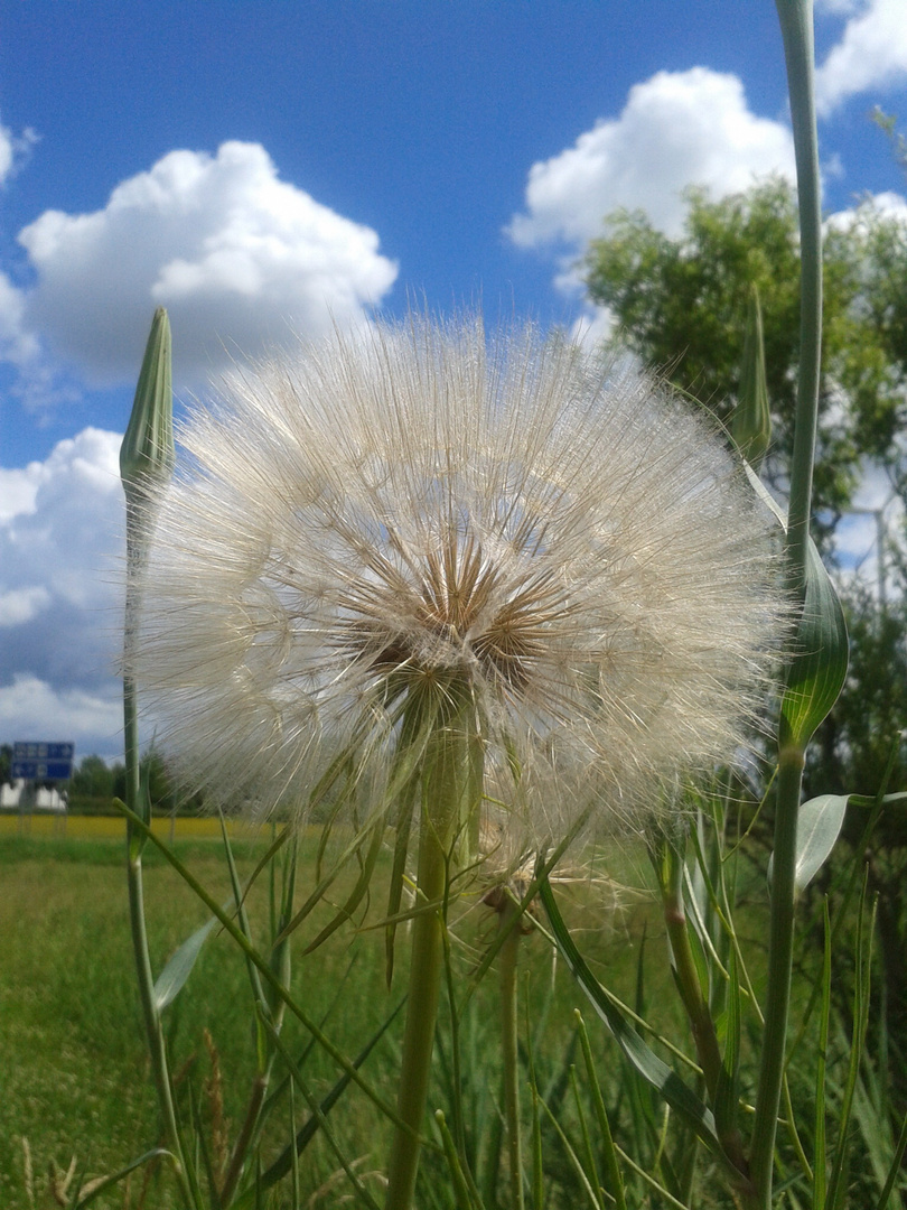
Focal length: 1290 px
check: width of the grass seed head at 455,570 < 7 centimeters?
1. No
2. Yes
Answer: 1
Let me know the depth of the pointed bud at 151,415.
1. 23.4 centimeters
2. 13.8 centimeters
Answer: 1
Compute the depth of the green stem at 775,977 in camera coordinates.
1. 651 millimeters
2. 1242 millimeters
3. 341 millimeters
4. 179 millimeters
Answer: 4
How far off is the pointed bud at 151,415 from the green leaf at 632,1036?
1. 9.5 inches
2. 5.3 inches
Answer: 2
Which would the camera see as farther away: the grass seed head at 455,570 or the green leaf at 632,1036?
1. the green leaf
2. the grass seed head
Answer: 2
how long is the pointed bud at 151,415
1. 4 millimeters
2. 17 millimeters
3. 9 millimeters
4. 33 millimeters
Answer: 4
